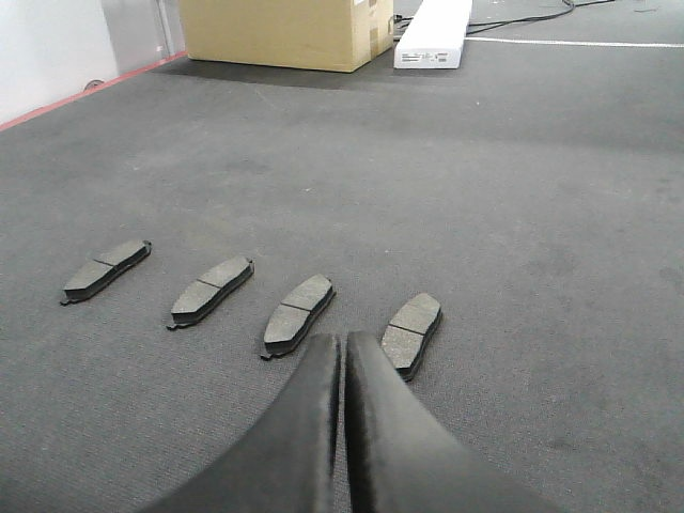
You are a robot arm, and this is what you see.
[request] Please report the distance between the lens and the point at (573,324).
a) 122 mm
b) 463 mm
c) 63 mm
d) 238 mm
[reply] b
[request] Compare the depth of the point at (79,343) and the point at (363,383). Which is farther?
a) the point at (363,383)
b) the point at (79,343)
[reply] b
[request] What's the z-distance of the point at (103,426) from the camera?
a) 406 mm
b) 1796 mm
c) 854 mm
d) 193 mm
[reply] a
